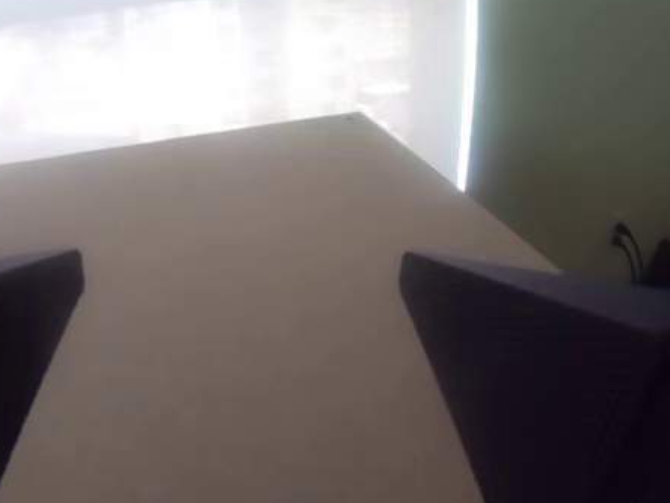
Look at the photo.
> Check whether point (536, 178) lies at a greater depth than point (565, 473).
Yes
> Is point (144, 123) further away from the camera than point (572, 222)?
No
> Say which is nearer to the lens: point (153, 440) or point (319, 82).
Point (153, 440)
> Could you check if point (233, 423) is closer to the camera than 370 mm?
Yes
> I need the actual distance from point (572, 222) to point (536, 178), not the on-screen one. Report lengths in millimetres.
208 mm
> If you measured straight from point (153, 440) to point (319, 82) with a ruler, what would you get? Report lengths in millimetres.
644 mm
